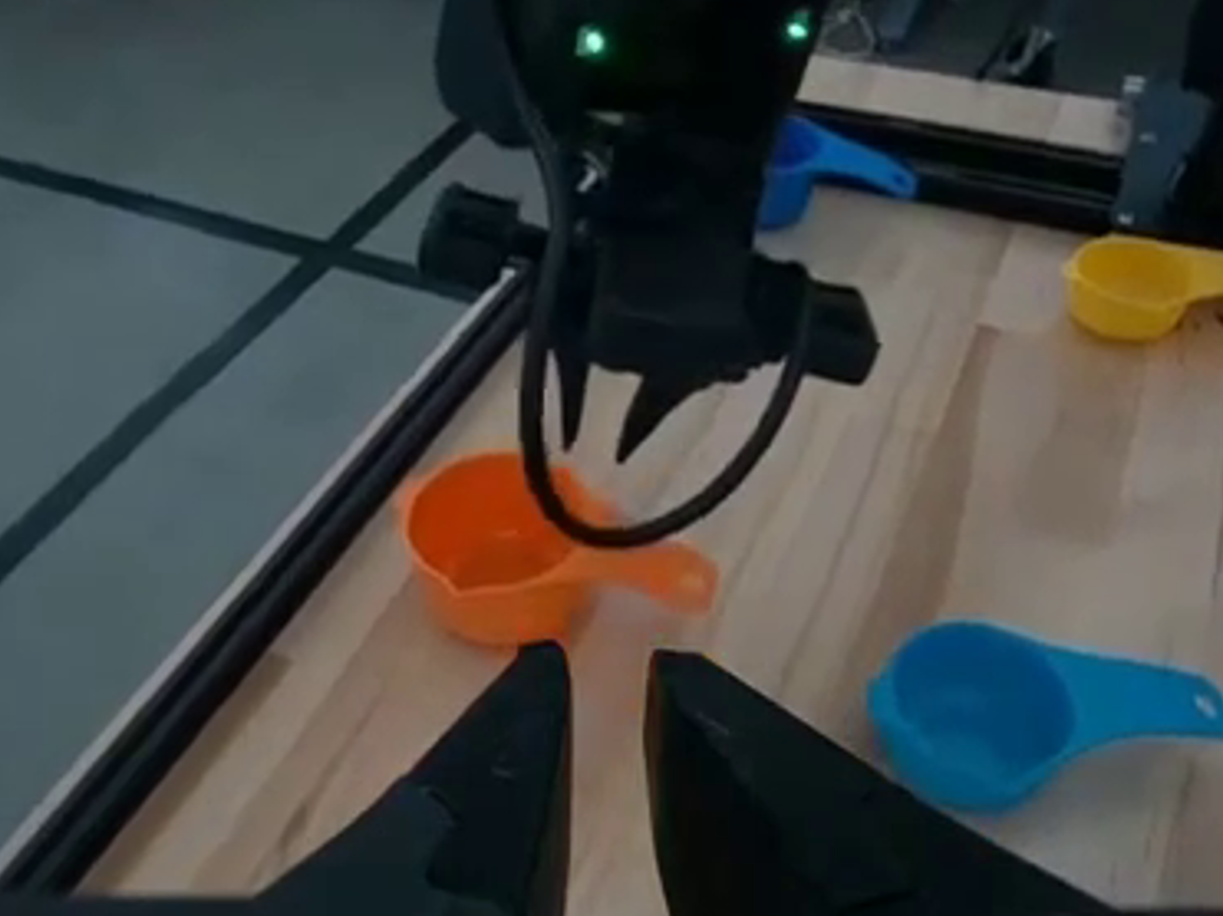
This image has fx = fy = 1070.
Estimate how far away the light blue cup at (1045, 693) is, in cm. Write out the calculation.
Physical span ~ 11.3 cm
Endpoints: (883, 745), (1144, 662)
Span in pixels = sqrt((1144 - 883)**2 + (745 - 662)**2) = 274 px
Distance from the camera = focal length * physical span / span in pixels = 1070 * 11.3 / 274 = 44.1 cm
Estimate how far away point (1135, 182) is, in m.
0.680
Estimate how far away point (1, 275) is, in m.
2.270
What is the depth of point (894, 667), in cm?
42.7
